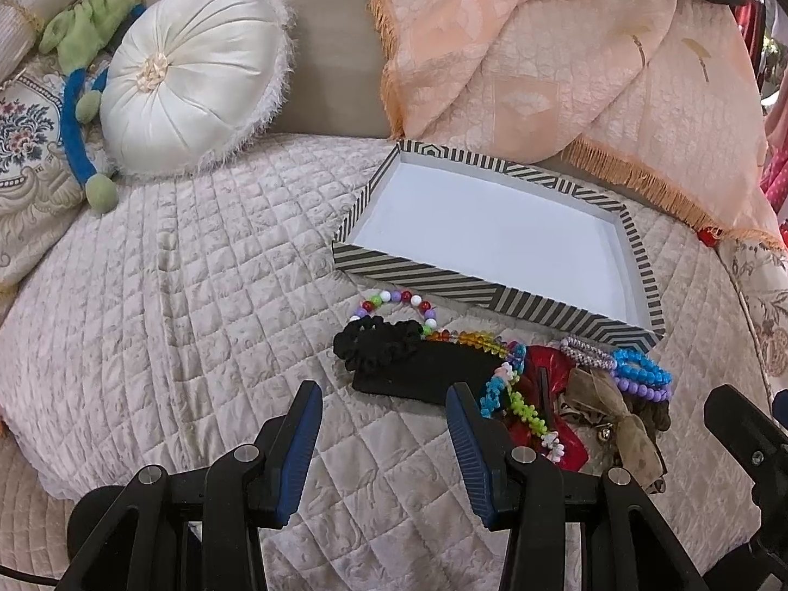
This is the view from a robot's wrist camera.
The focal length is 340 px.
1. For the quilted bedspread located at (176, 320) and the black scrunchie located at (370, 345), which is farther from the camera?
It's the quilted bedspread.
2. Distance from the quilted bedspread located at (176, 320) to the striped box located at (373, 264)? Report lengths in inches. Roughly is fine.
About 8in.
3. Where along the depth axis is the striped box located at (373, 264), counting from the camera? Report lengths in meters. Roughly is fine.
Roughly 0.29m from the viewpoint.
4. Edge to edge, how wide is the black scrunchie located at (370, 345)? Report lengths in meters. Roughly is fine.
Around 0.06m, I'd say.
